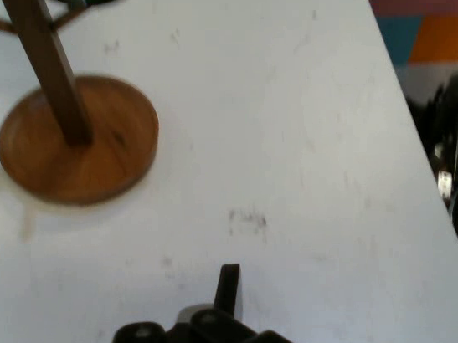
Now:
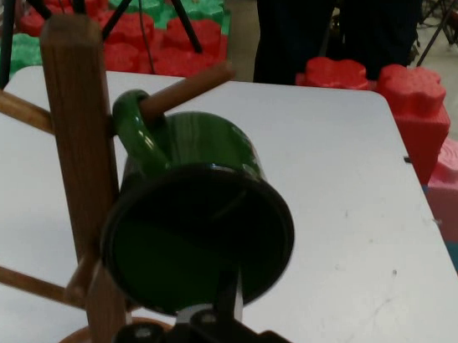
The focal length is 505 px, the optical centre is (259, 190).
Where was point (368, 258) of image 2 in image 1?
[291, 10]
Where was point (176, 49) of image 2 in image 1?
out of view
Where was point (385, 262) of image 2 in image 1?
[307, 11]
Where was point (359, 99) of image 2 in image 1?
out of view
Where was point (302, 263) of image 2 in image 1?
[230, 22]
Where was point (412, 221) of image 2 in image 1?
out of view
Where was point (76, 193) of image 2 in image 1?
out of view
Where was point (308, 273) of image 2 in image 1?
[236, 30]
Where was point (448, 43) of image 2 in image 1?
out of view
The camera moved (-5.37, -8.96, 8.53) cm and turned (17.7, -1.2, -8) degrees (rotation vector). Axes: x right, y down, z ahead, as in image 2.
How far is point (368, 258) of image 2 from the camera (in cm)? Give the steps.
Same point in image 1: (291, 10)
Lens distortion: small
Without the rotation = (291, 10) rotated by (-17.7, 1.2, 8) degrees = (312, 179)
Disparity in y = 179 - 258 = -79 px
Pixels from centre = 179 - 190 = -11 px
Depth = (focal length · move down - pixels from centre · move ahead) / disparity = (505 · (-8.96) - (-11) · 8.53) / (-79) = (-4524.8 - (-93.83)) / (-79) = -4430.97 / (-79) = 56.1 cm
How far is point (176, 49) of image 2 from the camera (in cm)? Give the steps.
Same point in image 1: out of view, so can't triangulate
Estimated depth ≈ 106.3 cm
